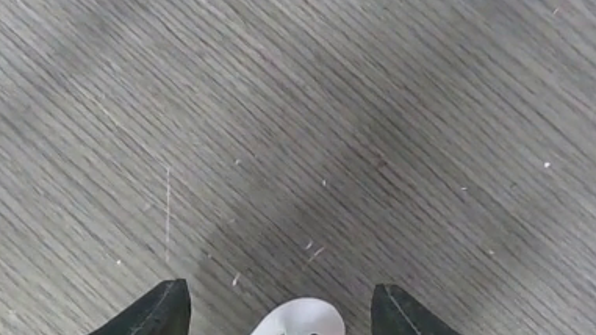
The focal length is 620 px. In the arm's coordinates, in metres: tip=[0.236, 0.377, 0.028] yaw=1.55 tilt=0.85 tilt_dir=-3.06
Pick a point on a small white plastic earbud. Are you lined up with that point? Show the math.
Small white plastic earbud: pixel (312, 324)
Spot straight below the gripper: (285, 288)
Gap right in the image ~ 0.007 m
Gap up in the image ~ -0.010 m
Image right, in the arm's axes = (cos(yaw), sin(yaw)) = (cos(1.55), sin(1.55)) = (0.021, 1.000)
Image up, in the arm's axes = (-sin(yaw), cos(yaw)) = (-1.000, 0.021)
Move = gap right * image right + gap up * image up = 0.007 * (0.021, 1.000) + (-0.010) * (-1.000, 0.021) = (0.010, 0.007) m
Target = tip + move = (0.236, 0.377) + (0.010, 0.007) = (0.246, 0.384) m
Distance to move = sqrt(0.010**2 + 0.007**2) = 0.012 m
Lined up (within 0.02 m)? 0.012 < 0.02, so yes
